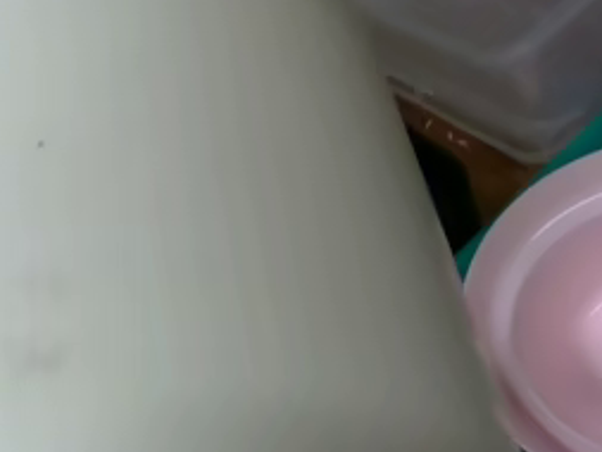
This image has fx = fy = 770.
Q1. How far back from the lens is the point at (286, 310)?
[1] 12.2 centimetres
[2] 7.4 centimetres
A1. 2

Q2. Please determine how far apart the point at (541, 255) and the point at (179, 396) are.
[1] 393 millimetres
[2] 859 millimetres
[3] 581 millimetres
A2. 1

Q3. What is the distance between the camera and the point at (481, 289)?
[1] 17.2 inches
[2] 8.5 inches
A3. 1

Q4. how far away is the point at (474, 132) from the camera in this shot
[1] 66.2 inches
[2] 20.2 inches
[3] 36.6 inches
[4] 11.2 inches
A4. 2

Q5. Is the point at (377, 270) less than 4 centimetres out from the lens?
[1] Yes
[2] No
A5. 2

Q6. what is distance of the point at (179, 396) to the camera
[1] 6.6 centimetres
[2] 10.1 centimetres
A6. 1

